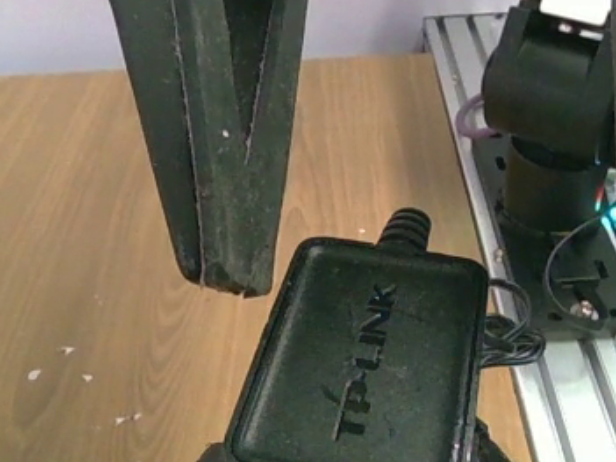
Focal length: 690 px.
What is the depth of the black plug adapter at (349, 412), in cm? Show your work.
True size ≈ 2.5 cm
Opposite edges: (245, 388), (471, 441)
Size in pixels = sqrt((471 - 245)^2 + (441 - 388)^2) = 232 px
Depth = focal length * true size / size in pixels = 690 * 2.5 / 232 = 7.4 cm
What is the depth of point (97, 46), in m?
0.677
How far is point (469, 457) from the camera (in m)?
0.072
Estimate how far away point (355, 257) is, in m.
0.091
